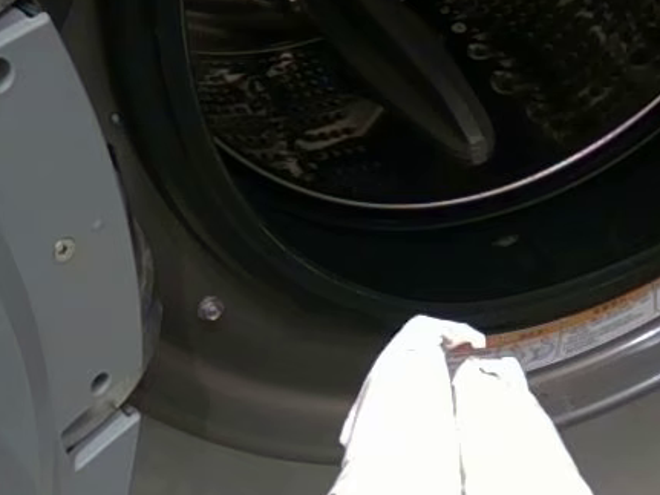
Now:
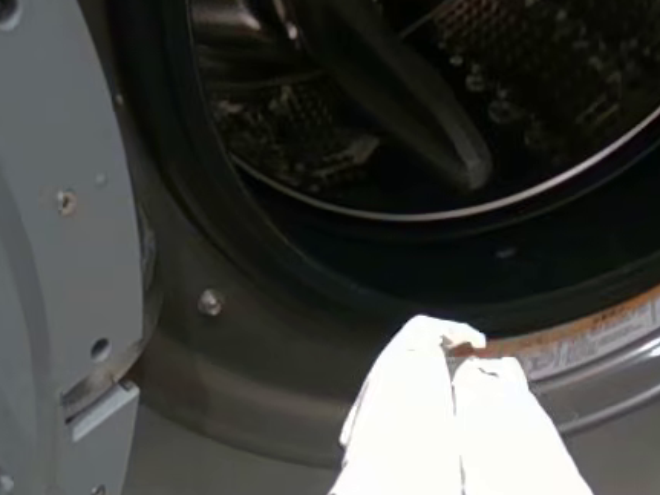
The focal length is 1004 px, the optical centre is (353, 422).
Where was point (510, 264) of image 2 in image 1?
[511, 256]
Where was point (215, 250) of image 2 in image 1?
[213, 259]
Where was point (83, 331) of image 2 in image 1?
[83, 369]
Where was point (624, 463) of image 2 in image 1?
[622, 443]
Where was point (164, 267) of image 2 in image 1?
[163, 279]
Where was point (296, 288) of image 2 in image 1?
[295, 293]
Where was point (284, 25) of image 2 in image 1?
out of view
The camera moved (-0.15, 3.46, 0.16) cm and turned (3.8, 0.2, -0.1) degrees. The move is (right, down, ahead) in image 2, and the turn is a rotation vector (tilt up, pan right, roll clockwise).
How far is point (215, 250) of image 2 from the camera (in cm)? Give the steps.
Same point in image 1: (213, 259)
Lens distortion: small
Corrected for the turn = (213, 259) rotated by (-3.8, -0.2, 0.1) degrees = (211, 326)
Parallax in y = 326 − 250 = 76 px
Pixels from centre = 326 − 422 = -96 px
Depth = (focal length × move down − pixels from centre × move ahead) / parallax = (1004 × 3.46 − (-96) × 0.16) / 76 = (3473.84 − (-15.36)) / 76 = 3489.2 / 76 = 45.9 cm
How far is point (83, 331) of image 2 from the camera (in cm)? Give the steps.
Same point in image 1: (83, 369)
Lens distortion: small
Corrected for the turn = (83, 369) rotated by (-3.8, -0.2, 0.1) degrees = (80, 435)
Parallax in y = 435 − 331 = 104 px
Pixels from centre = 435 − 422 = 13 px
Depth = (focal length × move down − pixels from centre × move ahead) / parallax = (1004 × 3.46 − 13 × 0.16) / 104 = (3473.84 − 2.08) / 104 = 3471.76 / 104 = 33.4 cm
